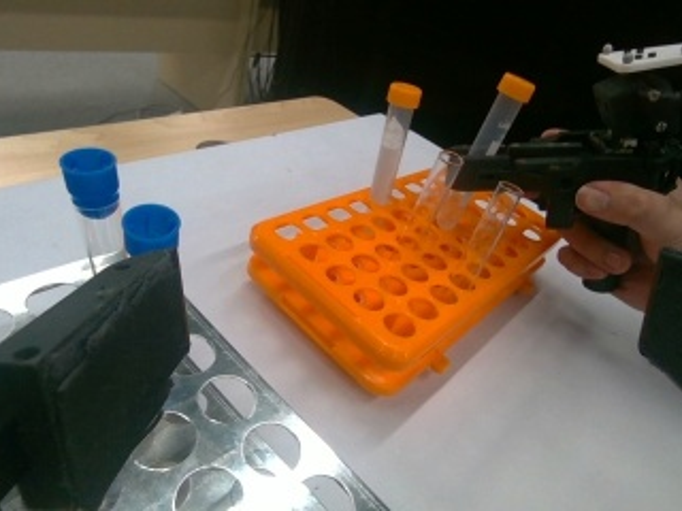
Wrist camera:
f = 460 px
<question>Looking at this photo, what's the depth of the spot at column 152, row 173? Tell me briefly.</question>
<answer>The distance between the lens and the spot at column 152, row 173 is 38.1 centimetres.</answer>
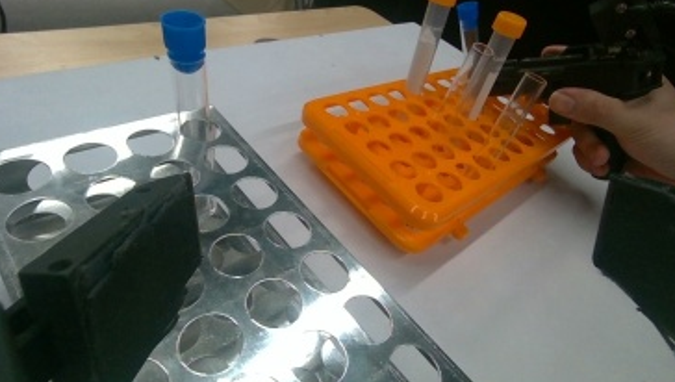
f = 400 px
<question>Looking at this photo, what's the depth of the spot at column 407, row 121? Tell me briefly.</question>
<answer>The distance between the lens and the spot at column 407, row 121 is 30.5 centimetres.</answer>
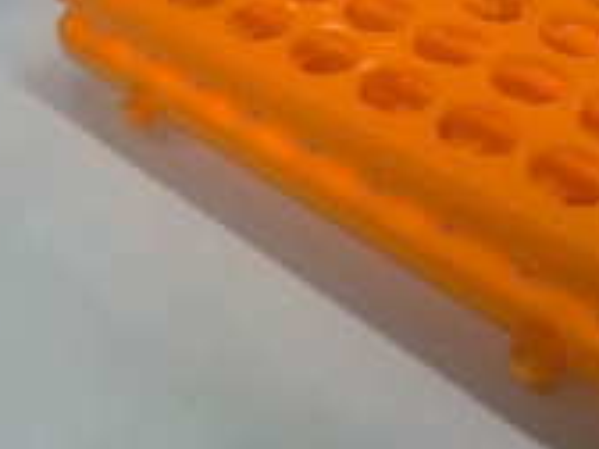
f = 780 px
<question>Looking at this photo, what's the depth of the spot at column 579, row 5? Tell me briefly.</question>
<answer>The distance between the lens and the spot at column 579, row 5 is 20.7 centimetres.</answer>
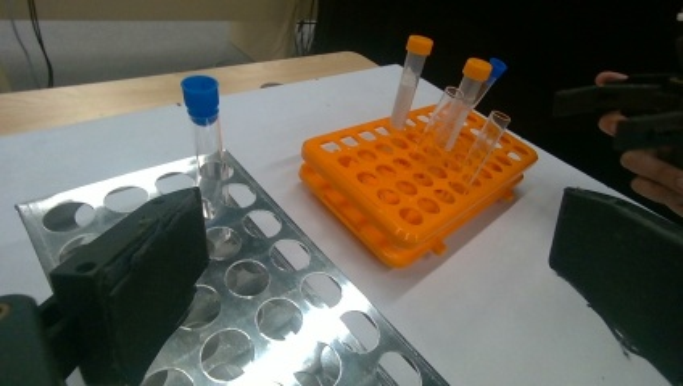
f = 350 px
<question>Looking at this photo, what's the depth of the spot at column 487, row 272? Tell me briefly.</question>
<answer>The distance between the lens and the spot at column 487, row 272 is 29.5 centimetres.</answer>
